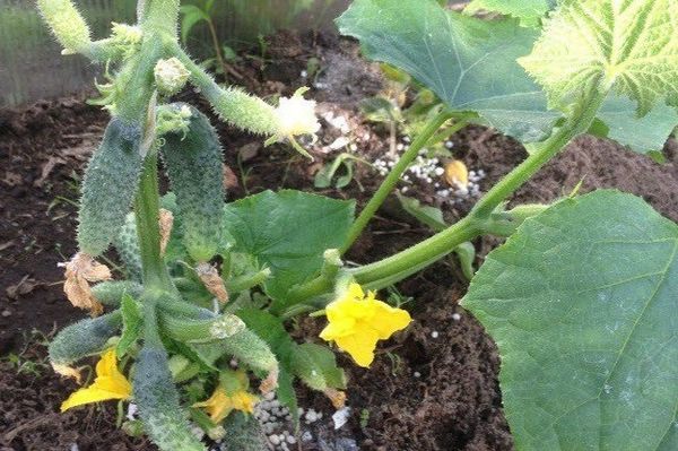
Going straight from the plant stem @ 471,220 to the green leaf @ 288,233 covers 10.6 cm.
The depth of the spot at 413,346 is 81.4 cm.
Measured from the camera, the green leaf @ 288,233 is 72.7 cm away.
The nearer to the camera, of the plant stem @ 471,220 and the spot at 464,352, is the plant stem @ 471,220.
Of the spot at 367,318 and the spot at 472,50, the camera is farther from the spot at 472,50.
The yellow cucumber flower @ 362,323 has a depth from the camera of 63.7 cm.
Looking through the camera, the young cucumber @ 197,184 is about 64.4 cm away.
